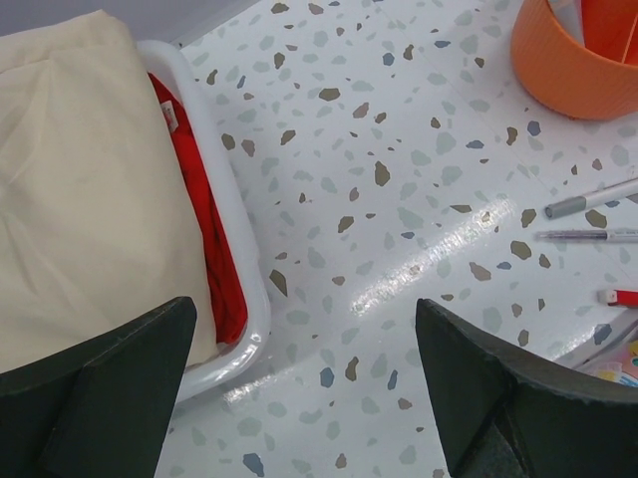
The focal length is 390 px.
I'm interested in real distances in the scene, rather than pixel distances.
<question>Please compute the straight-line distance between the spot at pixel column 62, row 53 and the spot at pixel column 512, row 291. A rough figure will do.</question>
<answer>around 0.37 meters</answer>
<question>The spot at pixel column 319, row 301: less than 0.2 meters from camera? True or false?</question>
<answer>false</answer>
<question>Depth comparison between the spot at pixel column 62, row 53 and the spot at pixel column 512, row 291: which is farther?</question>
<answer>the spot at pixel column 512, row 291</answer>
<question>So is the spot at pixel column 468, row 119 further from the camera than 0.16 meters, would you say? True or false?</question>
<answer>true</answer>
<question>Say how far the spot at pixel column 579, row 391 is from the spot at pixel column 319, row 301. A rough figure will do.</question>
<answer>around 0.28 meters</answer>
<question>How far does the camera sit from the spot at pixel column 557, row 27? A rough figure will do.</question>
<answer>around 0.28 meters</answer>
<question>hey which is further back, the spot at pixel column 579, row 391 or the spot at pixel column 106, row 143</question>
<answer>the spot at pixel column 106, row 143</answer>
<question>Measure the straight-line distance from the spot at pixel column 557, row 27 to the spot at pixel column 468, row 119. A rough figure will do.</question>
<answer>around 0.10 meters</answer>
